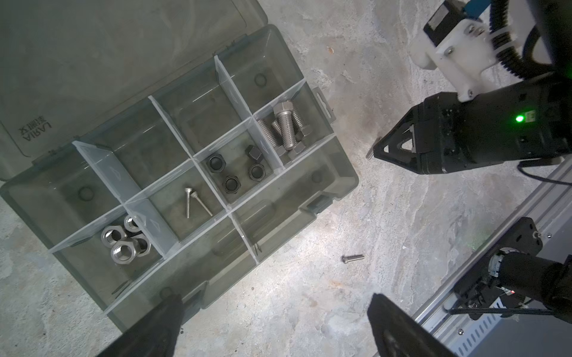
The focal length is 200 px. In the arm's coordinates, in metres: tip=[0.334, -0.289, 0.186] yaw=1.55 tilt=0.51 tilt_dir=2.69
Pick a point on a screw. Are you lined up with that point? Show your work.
Screw: pixel (193, 194)
Where the gripper would land: (244, 228)
Error right in the picture ≈ -0.063 m
Error up in the picture ≈ 0.045 m
Picture right, in the arm's axes = (cos(yaw), sin(yaw)) = (cos(1.55), sin(1.55)) = (0.021, 1.000)
Picture up, in the arm's axes = (-sin(yaw), cos(yaw)) = (-1.000, 0.021)
Move = error right × picture right + error up × picture up = -0.063 × (0.021, 1.000) + 0.045 × (-1.000, 0.021) = (-0.046, -0.062) m
Target = tip + move = (0.334, -0.289) + (-0.046, -0.062) = (0.288, -0.351) m
Distance to move = √((-0.046)² + (-0.062)²) = 0.077 m
Lined up (within 0.02 m)? 0.077 ≥ 0.02, so no
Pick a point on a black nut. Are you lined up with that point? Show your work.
Black nut: pixel (215, 161)
Where the gripper would land: (244, 228)
Error right in the picture ≈ -0.037 m
Error up in the picture ≈ 0.082 m
Picture right, in the arm's axes = (cos(yaw), sin(yaw)) = (cos(1.55), sin(1.55)) = (0.021, 1.000)
Picture up, in the arm's axes = (-sin(yaw), cos(yaw)) = (-1.000, 0.021)
Move = error right × picture right + error up × picture up = -0.037 × (0.021, 1.000) + 0.082 × (-1.000, 0.021) = (-0.083, -0.035) m
Target = tip + move = (0.334, -0.289) + (-0.083, -0.035) = (0.251, -0.324) m
Distance to move = √((-0.083)² + (-0.035)²) = 0.090 m
Lined up (within 0.02 m)? 0.090 ≥ 0.02, so no
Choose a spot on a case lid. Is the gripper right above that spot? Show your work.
Case lid: pixel (90, 56)
Where the gripper would land: (244, 228)
Error right in the picture ≈ -0.166 m
Error up in the picture ≈ 0.188 m
Picture right, in the arm's axes = (cos(yaw), sin(yaw)) = (cos(1.55), sin(1.55)) = (0.021, 1.000)
Picture up, in the arm's axes = (-sin(yaw), cos(yaw)) = (-1.000, 0.021)
Move = error right × picture right + error up × picture up = -0.166 × (0.021, 1.000) + 0.188 × (-1.000, 0.021) = (-0.191, -0.162) m
Target = tip + move = (0.334, -0.289) + (-0.191, -0.162) = (0.143, -0.451) m
Distance to move = √((-0.191)² + (-0.162)²) = 0.250 m
Lined up (within 0.02 m)? 0.250 ≥ 0.02, so no
